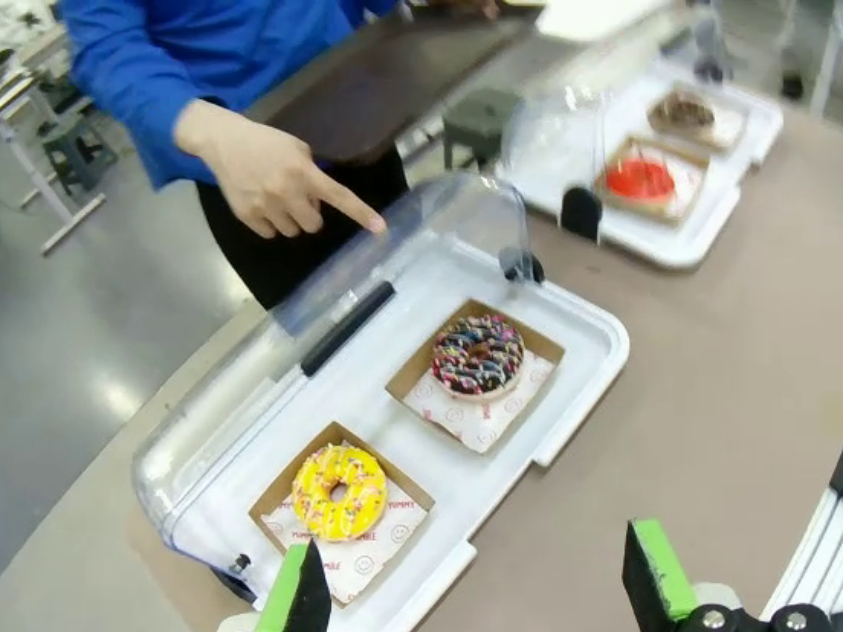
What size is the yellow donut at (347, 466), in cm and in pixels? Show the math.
Real size ≈ 9.2 cm
Edges: (306, 525), (373, 458)
Size in pixels = sqrt((373 - 306)^2 + (525 - 458)^2) = 95 px
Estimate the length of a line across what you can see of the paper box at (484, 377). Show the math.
Real size ≈ 12.7 cm
Edges: (429, 339), (527, 406)
Size in pixels = sqrt((527 - 429)^2 + (406 - 339)^2) = 119 px
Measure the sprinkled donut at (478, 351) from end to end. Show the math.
Real size ≈ 9.0 cm
Edges: (434, 356), (523, 356)
Size in pixels = 523 - 434 = 89 px
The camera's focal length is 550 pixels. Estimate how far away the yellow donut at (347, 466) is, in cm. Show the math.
Depth = focal length * real size / size in pixels = 550 * 9.2 / 95 = 53.3 cm
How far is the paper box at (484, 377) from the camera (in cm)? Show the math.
Depth = focal length * real size / size in pixels = 550 * 12.7 / 119 = 58.7 cm
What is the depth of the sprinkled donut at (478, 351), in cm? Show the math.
Depth = focal length * real size / size in pixels = 550 * 9.0 / 89 = 55.6 cm
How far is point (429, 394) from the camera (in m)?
0.581
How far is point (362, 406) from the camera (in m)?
0.586
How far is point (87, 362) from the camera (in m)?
1.961
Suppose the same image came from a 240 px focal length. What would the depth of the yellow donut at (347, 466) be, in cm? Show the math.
Depth = focal length * real size / size in pixels = 240 * 9.2 / 95 = 23.2 cm
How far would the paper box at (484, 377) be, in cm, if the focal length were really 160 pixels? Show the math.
Depth = focal length * real size / size in pixels = 160 * 12.7 / 119 = 17.1 cm
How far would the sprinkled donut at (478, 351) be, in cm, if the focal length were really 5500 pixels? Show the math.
Depth = focal length * real size / size in pixels = 5500 * 9.0 / 89 = 556.2 cm
